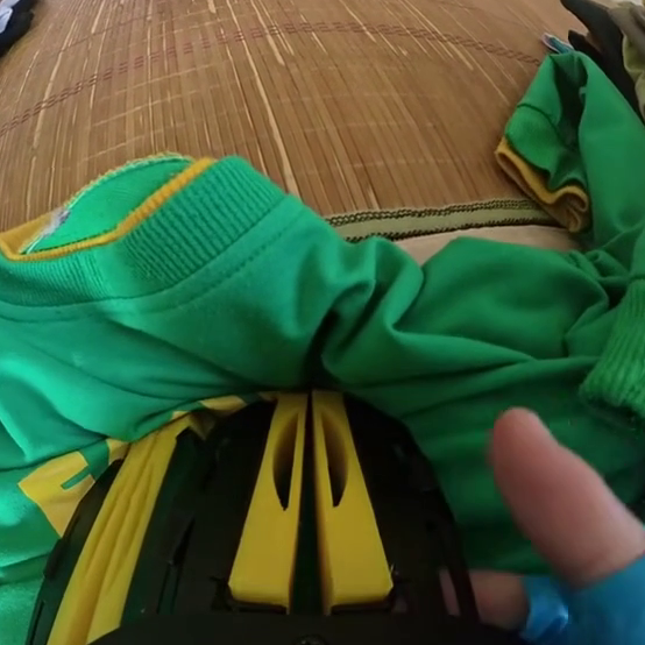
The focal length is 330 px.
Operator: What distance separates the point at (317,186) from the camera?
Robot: 19.4 cm
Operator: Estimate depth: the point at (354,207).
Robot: 19.3 cm
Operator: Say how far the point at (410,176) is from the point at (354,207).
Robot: 4.8 cm
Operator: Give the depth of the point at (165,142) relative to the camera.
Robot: 19.6 cm
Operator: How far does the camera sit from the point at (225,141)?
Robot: 19.8 cm
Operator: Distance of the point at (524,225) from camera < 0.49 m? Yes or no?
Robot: Yes
